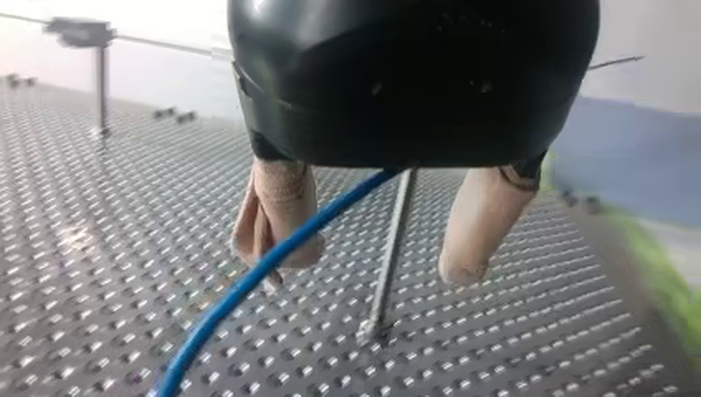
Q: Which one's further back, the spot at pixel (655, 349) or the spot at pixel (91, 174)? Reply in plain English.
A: The spot at pixel (91, 174).
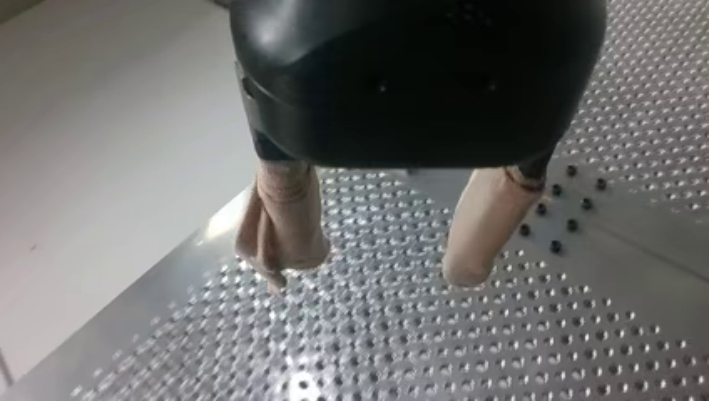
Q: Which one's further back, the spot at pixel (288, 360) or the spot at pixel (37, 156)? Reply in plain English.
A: The spot at pixel (37, 156).
